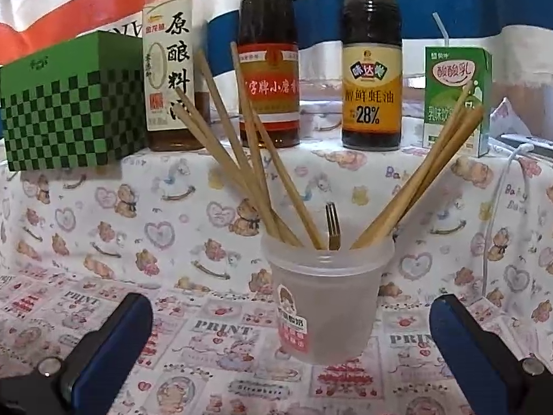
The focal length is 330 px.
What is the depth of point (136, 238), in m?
0.327
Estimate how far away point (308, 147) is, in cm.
31.3
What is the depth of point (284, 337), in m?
0.246
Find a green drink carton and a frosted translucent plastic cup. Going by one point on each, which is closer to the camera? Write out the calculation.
Green drink carton: pixel (450, 67), depth ~ 27.6 cm
Frosted translucent plastic cup: pixel (325, 292), depth ~ 20.5 cm
Depths: 20.5 < 27.6
Answer: frosted translucent plastic cup
